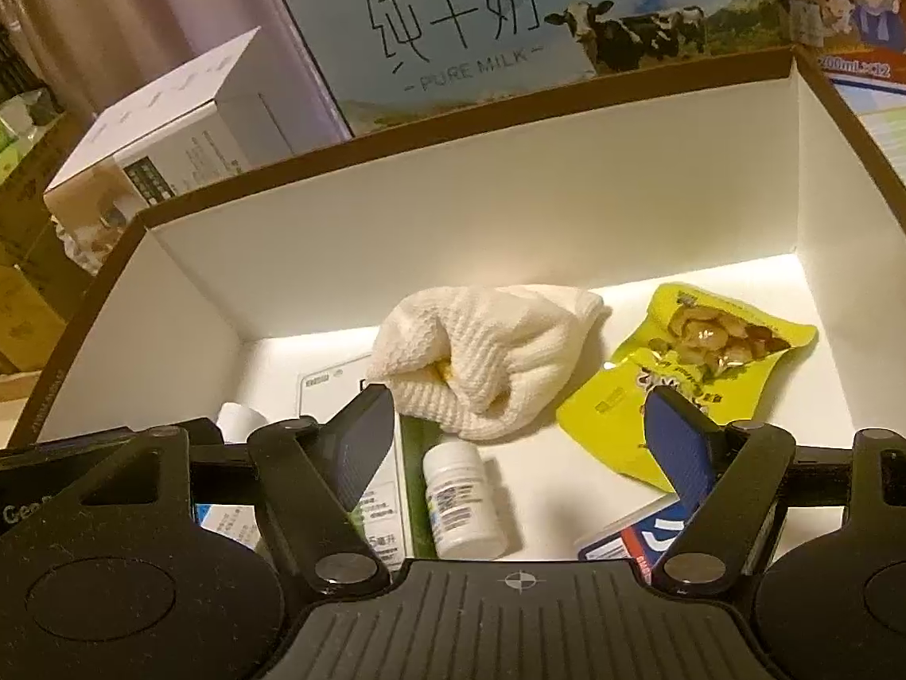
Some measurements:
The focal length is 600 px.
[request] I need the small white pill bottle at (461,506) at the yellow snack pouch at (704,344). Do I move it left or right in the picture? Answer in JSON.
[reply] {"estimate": "right"}
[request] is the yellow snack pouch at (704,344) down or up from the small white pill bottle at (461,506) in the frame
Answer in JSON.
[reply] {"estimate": "up"}
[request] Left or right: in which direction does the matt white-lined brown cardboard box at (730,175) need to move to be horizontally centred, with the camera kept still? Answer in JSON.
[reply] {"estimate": "left"}
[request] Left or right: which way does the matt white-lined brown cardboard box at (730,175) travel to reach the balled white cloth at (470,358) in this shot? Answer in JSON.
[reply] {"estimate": "left"}
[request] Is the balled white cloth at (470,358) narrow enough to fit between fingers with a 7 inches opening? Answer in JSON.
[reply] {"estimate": true}
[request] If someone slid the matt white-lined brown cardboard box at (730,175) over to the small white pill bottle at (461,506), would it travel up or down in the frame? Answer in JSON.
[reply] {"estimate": "down"}
